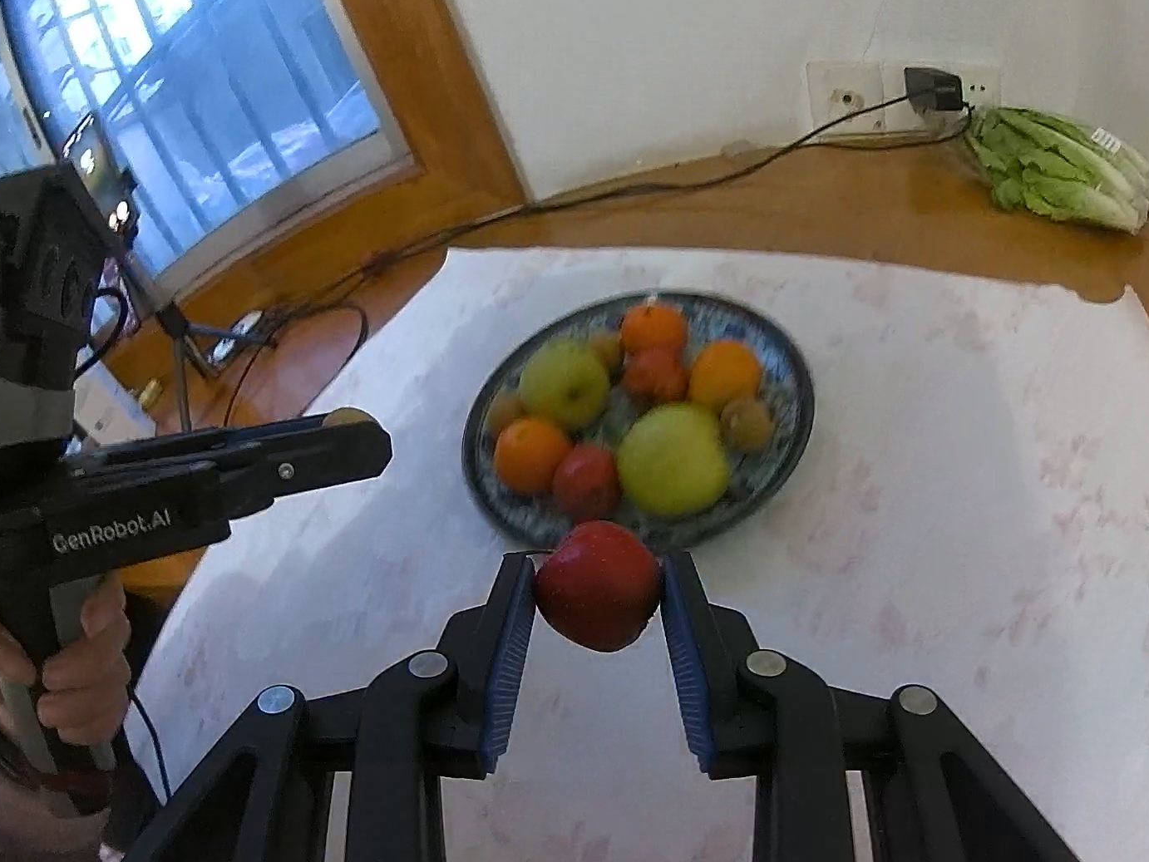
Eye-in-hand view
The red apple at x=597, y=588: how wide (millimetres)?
Best guess: 27 mm.
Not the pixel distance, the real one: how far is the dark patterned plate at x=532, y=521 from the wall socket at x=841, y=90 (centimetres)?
Roughly 53.3 cm in a straight line.
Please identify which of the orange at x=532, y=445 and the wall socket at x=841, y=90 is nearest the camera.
That's the orange.
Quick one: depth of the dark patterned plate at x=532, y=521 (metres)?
Roughly 0.225 m.
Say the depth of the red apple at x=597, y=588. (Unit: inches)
It's about 4.2 in away.
